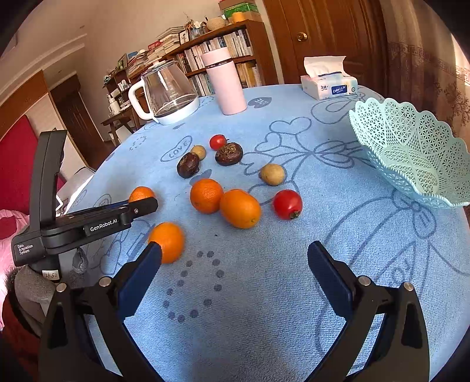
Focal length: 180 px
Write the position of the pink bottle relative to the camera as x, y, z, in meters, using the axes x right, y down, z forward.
(-0.029, -0.271, 0.310)
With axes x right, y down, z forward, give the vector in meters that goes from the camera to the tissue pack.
(0.214, -0.256, 0.312)
